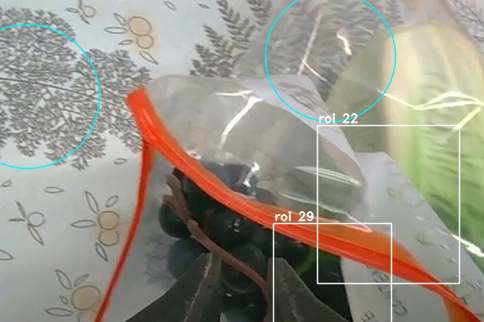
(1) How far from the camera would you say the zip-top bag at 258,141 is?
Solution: 5.6 inches
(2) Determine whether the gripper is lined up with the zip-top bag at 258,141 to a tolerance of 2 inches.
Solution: Yes
